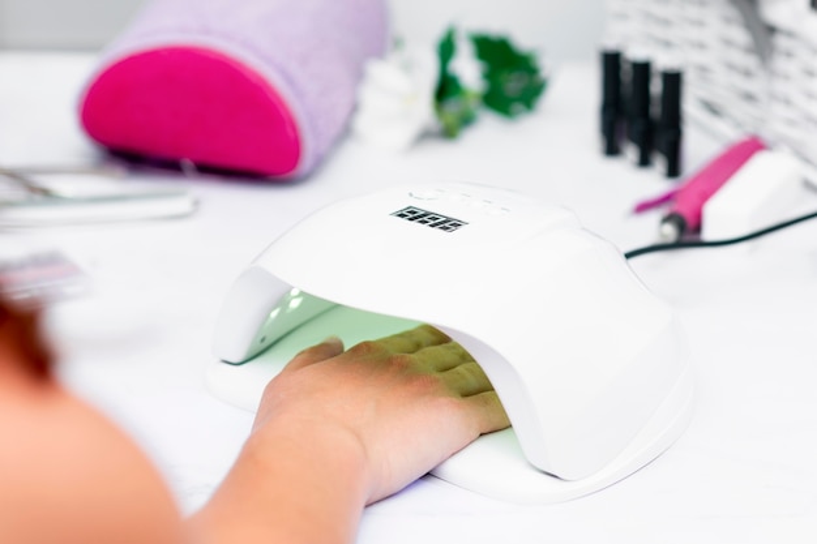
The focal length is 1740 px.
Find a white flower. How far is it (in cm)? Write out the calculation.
Location: (397, 98)
Endpoints: (375, 144), (420, 50)
Size in pixels = sqrt((420 - 375)**2 + (144 - 50)**2) = 104 px
Physical size ~ 7.3 cm
Depth = focal length * physical size / size in pixels = 1740 * 7.3 / 104 = 122.1 cm
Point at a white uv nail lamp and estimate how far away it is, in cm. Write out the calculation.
Location: (497, 309)
Endpoints: (259, 258), (689, 395)
Size in pixels = sqrt((689 - 259)**2 + (395 - 258)**2) = 451 px
Physical size ~ 19.6 cm
Depth = focal length * physical size / size in pixels = 1740 * 19.6 / 451 = 75.6 cm
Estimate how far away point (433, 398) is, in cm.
75.6
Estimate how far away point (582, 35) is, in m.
1.58
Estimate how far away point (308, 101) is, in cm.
113.5
